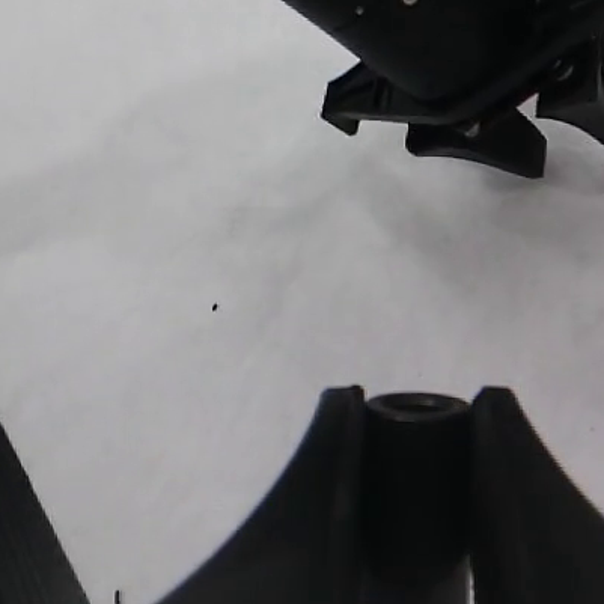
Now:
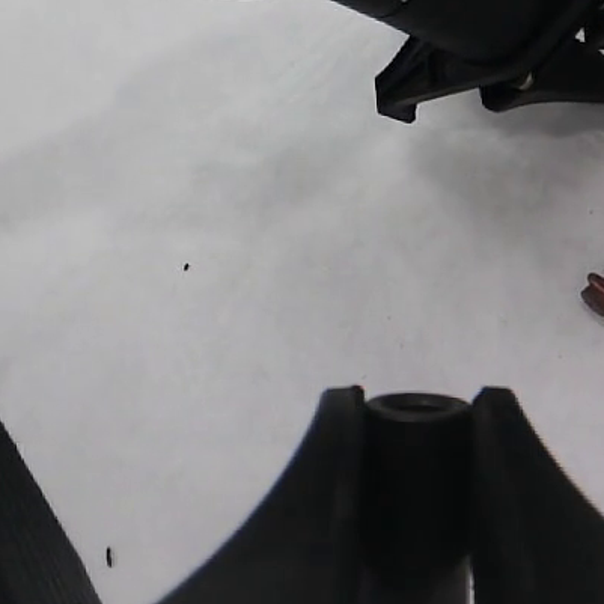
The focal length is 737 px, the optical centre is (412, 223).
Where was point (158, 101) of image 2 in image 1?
[198, 138]
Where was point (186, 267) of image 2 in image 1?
[214, 308]
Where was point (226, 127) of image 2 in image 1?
[265, 169]
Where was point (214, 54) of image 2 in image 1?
[257, 96]
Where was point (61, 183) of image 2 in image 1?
[93, 211]
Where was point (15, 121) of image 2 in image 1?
[52, 146]
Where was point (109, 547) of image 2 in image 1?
[118, 590]
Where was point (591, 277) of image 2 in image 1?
out of view
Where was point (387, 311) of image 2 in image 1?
[418, 368]
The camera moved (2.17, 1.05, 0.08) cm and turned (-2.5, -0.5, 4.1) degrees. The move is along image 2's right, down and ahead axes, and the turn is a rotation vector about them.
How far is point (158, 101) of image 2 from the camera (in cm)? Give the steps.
Same point in image 1: (198, 138)
Lens distortion: small
Without the rotation = (198, 138) rotated by (2.5, 0.5, -4.1) degrees = (197, 121)
Shift in x = 197 - 158 = 39 px
Pixels from centre = 197 - 412 = -215 px
Depth = (focal length * move right - pixels from centre * move ahead) / shift = (737 * 2.17 - (-215) * 0.08) / 39 = (1599.29 - (-17.2)) / 39 = 1616.49 / 39 = 41.4 cm
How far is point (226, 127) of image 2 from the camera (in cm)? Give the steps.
Same point in image 1: (265, 169)
Lens distortion: small
Without the rotation = (265, 169) rotated by (2.5, 0.5, -4.1) degrees = (266, 147)
Shift in x = 266 - 226 = 40 px
Pixels from centre = 266 - 412 = -146 px
Depth = (focal length * move right - pixels from centre * move ahead) / shift = (737 * 2.17 - (-146) * 0.08) / 40 = (1599.29 - (-11.68)) / 40 = 1610.97 / 40 = 40.3 cm
